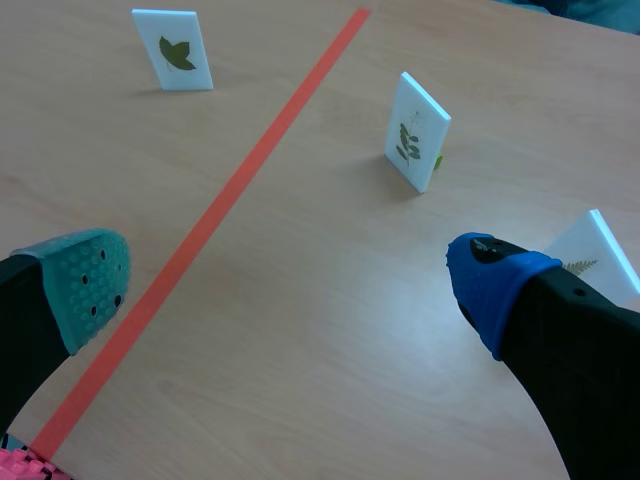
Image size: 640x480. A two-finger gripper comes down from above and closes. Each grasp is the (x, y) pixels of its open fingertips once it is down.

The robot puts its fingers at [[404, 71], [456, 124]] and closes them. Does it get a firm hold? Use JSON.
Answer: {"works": false, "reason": "misses"}

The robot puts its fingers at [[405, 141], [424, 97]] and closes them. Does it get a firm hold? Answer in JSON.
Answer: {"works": true}

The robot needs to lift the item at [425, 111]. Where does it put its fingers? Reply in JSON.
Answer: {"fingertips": [[391, 94], [444, 152]]}

